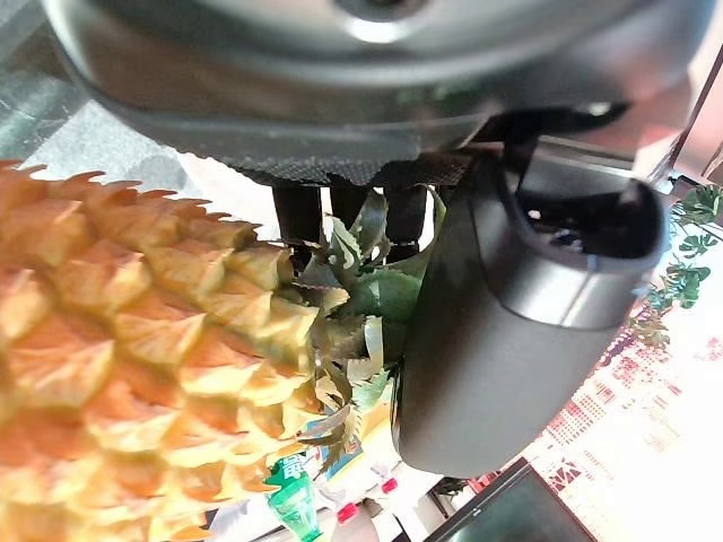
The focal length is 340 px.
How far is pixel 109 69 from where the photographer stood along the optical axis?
48 millimetres

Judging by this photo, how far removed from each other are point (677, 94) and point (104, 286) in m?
0.118

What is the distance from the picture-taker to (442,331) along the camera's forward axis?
66mm

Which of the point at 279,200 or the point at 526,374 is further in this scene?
the point at 279,200

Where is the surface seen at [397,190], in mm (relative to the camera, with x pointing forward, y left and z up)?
(111, -7, 31)

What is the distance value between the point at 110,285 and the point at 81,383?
2.3 cm

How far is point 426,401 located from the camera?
0.075 meters

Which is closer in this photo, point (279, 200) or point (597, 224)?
point (597, 224)

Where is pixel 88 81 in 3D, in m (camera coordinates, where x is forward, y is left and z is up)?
(0.051, 0.043, 0.031)

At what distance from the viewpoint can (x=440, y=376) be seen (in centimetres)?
7.0

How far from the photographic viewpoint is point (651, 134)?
53mm

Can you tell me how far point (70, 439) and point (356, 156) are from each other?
8.6 cm

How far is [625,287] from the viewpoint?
0.053 meters

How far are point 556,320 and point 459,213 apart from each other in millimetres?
25

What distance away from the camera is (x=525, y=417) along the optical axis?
7.1cm

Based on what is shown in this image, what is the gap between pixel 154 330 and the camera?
84mm

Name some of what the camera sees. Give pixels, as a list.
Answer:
- leaves [363, 294]

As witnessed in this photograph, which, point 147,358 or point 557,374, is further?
point 147,358
